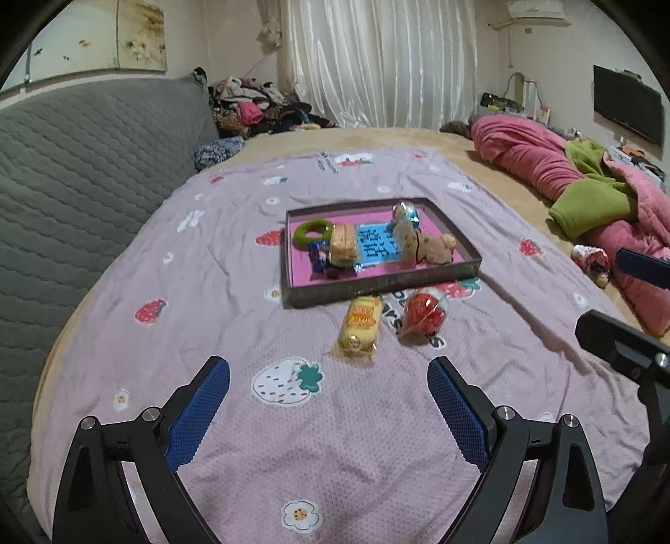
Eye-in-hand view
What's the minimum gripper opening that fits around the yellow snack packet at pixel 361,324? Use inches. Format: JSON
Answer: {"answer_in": 1.6}
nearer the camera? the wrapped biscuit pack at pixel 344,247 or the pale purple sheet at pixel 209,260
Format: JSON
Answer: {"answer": "wrapped biscuit pack"}
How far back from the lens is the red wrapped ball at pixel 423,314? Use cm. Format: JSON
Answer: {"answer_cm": 27.2}
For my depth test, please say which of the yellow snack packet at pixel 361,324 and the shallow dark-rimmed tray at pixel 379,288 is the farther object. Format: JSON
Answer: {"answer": "shallow dark-rimmed tray"}
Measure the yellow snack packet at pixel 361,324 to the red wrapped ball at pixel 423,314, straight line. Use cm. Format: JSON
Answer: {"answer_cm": 7.1}
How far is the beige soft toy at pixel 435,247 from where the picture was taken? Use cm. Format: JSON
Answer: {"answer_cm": 34.6}
